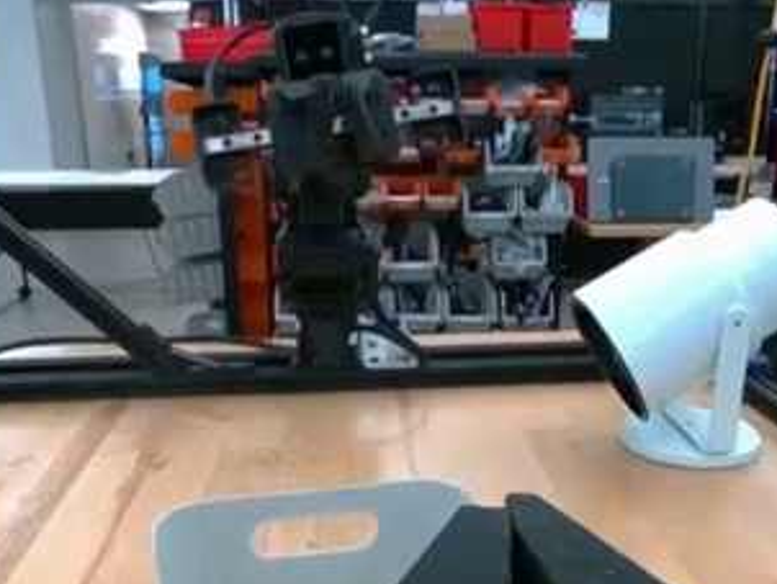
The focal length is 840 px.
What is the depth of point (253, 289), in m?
2.60
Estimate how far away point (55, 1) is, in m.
4.66
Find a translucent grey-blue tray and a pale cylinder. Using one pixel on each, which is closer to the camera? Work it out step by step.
Translucent grey-blue tray: at (304, 577), depth ≈ 38.5 cm
Pale cylinder: at (703, 315), depth ≈ 55.7 cm
Depths: 38.5 < 55.7
Closer: translucent grey-blue tray
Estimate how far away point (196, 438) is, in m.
0.65
